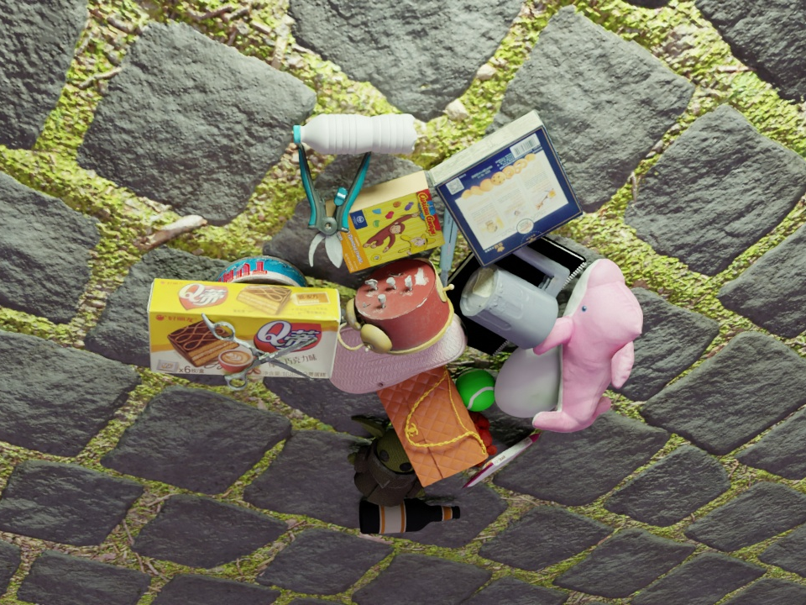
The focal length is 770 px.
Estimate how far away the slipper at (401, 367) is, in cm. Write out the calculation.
Opposite edges: (334, 361), (465, 348)
True size across the view ~ 18.6 cm
Size in the image = sqrt((465 - 334)**2 + (361 - 348)**2) = 132 px
Depth = focal length * true size / size in the image = 770 * 18.6 / 132 = 108.5 cm
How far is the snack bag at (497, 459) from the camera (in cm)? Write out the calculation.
Opposite edges: (463, 486), (540, 432)
True size across the view ~ 15.4 cm
Size in the image = sqrt((540 - 463)**2 + (486 - 432)**2) = 94 px
Depth = focal length * true size / size in the image = 770 * 15.4 / 94 = 126.1 cm
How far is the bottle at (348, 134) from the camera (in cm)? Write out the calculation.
Opposite edges: (294, 134), (417, 134)
True size across the view ~ 13.7 cm
Size in the image = 417 - 294 = 123 px
Depth = focal length * true size / size in the image = 770 * 13.7 / 123 = 85.8 cm
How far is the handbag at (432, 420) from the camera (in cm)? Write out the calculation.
Opposite edges: (410, 377), (457, 473)
True size across the view ~ 15.8 cm
Size in the image = sqrt((457 - 410)**2 + (473 - 377)**2) = 107 px
Depth = focal length * true size / size in the image = 770 * 15.8 / 107 = 113.7 cm
